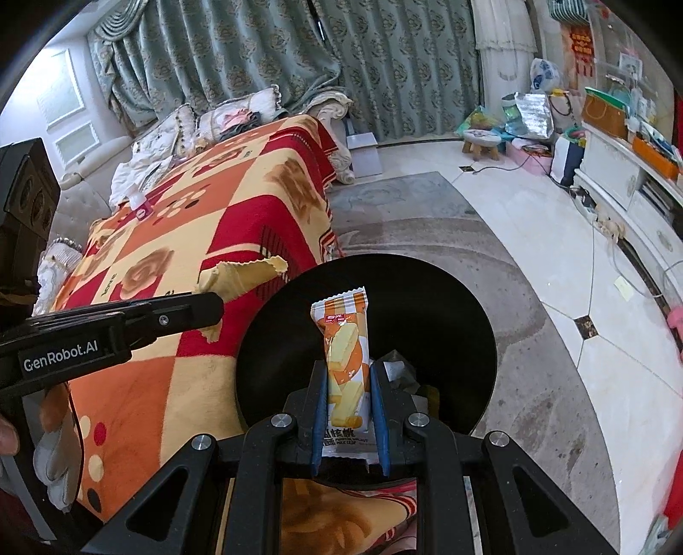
Operator: Estimate the camera's range to the spot at (348, 389). Measure in cm.
Robot: approx. 10.2 centimetres
Operator: what is distance between the spot at (343, 148) and the spot at (208, 295)
Measure in cm.
Robot: approx. 131.4 centimetres
Operator: Give me the range from the camera to the spot at (497, 113). Measure in cm.
Robot: approx. 132.3 centimetres
